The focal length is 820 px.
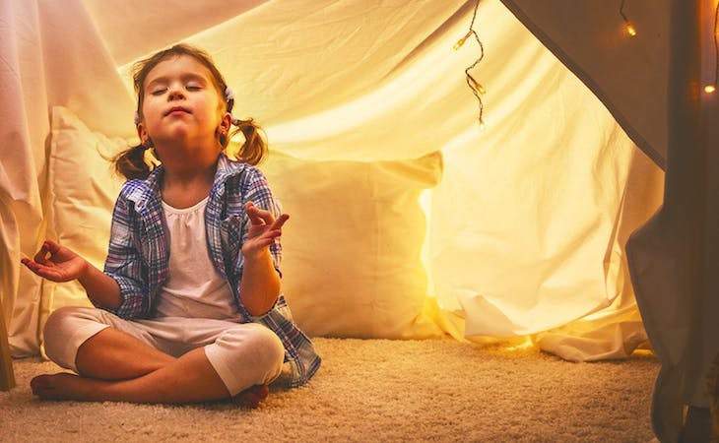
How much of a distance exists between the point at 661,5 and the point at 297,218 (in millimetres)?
1001

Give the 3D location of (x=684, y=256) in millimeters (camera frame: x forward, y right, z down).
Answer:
(1072, 424, 46)

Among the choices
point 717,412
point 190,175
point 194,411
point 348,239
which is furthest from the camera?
point 348,239

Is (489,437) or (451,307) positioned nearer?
(489,437)

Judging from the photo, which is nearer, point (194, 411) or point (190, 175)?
point (194, 411)

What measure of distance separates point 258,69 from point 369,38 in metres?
0.27

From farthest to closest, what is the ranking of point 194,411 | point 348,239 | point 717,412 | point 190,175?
point 348,239 → point 190,175 → point 194,411 → point 717,412

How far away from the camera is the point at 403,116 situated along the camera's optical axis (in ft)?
6.42

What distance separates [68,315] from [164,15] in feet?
2.09

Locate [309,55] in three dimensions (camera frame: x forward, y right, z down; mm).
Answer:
(1804, -109, -365)

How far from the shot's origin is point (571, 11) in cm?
115

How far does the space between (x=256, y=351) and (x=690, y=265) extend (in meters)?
0.67

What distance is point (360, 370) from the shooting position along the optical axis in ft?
5.20

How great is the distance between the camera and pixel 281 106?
193cm

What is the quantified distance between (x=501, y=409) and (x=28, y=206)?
0.98 metres

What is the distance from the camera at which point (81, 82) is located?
5.80 feet

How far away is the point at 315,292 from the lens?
6.25 ft

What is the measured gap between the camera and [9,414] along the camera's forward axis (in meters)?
1.25

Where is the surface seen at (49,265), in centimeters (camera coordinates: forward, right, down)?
(139, -53, 7)

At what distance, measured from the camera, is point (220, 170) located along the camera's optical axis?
5.10 ft

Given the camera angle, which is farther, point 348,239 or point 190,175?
point 348,239

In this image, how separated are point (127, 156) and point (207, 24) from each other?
1.07ft

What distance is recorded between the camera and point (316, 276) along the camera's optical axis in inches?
74.9
